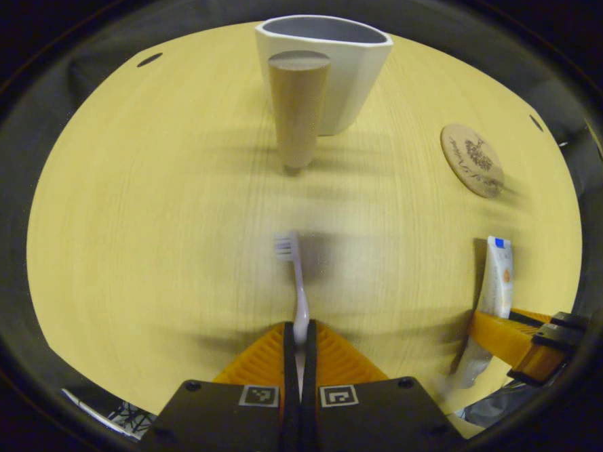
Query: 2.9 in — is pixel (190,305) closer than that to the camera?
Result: No
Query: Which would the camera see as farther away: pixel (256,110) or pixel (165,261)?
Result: Pixel (256,110)
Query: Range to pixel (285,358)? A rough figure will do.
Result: 3 in
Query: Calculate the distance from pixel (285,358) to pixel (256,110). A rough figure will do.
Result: 8 in
